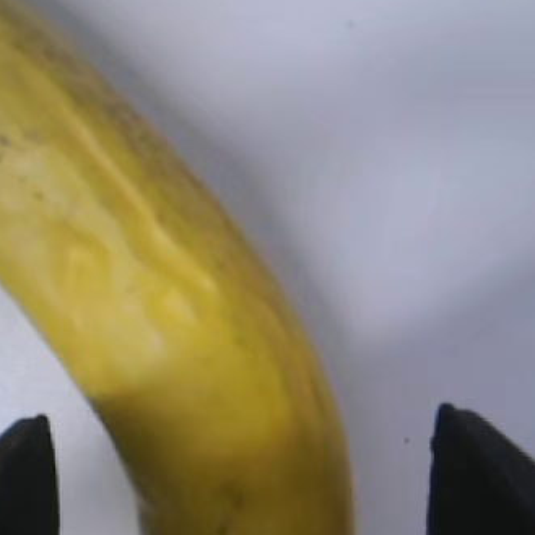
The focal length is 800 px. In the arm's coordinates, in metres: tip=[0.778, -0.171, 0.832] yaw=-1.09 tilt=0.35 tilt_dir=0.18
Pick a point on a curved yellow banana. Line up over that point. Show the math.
Curved yellow banana: pixel (166, 334)
Going straight down, the gripper lands at: (241, 469)
Gap right in the picture ~ -0.012 m
Gap up in the picture ~ 0.023 m
Picture right, in the arm's axes = (cos(yaw), sin(yaw)) = (cos(-1.09), sin(-1.09)) = (0.462, -0.887)
Picture up, in the arm's axes = (-sin(yaw), cos(yaw)) = (0.887, 0.462)
Move = gap right * picture right + gap up * picture up = -0.012 * (0.462, -0.887) + 0.023 * (0.887, 0.462) = (0.015, 0.021) m
New position = tip + move = (0.778, -0.171) + (0.015, 0.021) = (0.793, -0.150) m
Distance to move = sqrt(0.015**2 + 0.021**2) = 0.026 m
Lined up already (within 0.02 m)? 0.026 >= 0.02, so no
